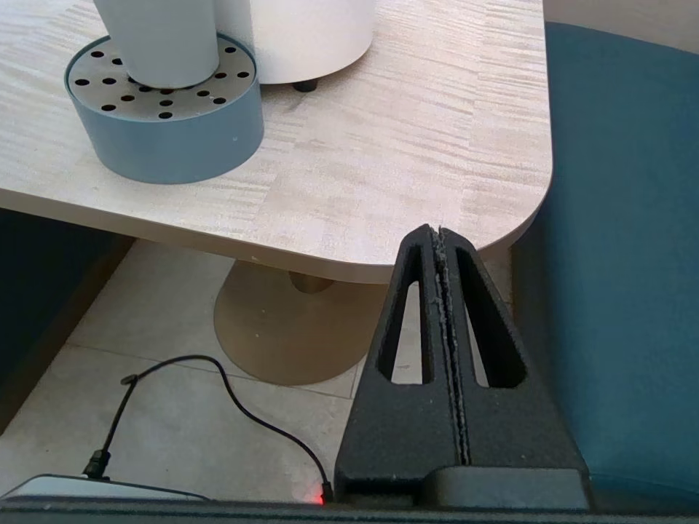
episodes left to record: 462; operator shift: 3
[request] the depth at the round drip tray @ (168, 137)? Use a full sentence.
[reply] The round drip tray @ (168, 137) sits 28.6 centimeters from the camera.
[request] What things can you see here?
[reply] A black gripper, a pale wood-grain table, a white object with a round blue-grey perforated base, teal seating, a black cable and a tiled floor.
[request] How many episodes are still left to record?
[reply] 462 episodes
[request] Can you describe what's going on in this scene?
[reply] A black two-fingered gripper with its jaws closed reaches toward a pale wood-grain table with a rounded corner. On the table is a whitish appliance-like object with a round blue-grey base whose top is dotted with holes. Teal padded seating is beside the table, and a black cable hangs over the light tiled floor.
